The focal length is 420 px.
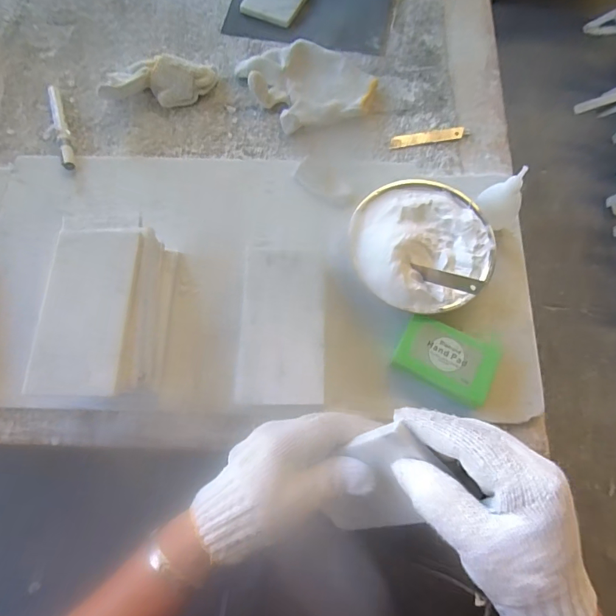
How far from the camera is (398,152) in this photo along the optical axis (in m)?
0.53

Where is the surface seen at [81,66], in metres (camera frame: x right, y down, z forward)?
(-0.313, -0.334, 0.581)

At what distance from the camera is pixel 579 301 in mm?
1358

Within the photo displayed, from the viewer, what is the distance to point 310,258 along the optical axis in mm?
417

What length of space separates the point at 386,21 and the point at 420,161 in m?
0.23

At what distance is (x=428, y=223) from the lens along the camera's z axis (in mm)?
445

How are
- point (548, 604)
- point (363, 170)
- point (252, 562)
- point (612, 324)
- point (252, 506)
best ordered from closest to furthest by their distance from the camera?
point (548, 604), point (252, 506), point (252, 562), point (363, 170), point (612, 324)

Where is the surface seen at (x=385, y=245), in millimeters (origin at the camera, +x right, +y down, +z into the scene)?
(78, -63, 421)

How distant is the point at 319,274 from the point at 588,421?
1.27m

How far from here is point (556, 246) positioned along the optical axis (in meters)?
1.39

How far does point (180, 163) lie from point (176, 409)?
0.30 metres

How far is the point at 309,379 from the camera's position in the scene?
37.6 centimetres

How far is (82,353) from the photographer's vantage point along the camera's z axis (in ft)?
1.16

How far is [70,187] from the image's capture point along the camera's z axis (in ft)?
1.67

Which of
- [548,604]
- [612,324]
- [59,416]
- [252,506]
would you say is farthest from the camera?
[612,324]

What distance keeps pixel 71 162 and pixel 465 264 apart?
1.551ft

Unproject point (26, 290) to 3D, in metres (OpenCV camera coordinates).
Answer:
(-0.307, -0.020, 0.458)

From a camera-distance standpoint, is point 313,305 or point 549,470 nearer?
point 549,470

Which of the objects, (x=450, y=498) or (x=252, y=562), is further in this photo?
(x=252, y=562)

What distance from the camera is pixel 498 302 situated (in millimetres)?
460

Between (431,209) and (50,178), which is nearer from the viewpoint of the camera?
(431,209)

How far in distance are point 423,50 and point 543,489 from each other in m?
0.58

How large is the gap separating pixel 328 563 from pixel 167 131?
1.712 ft
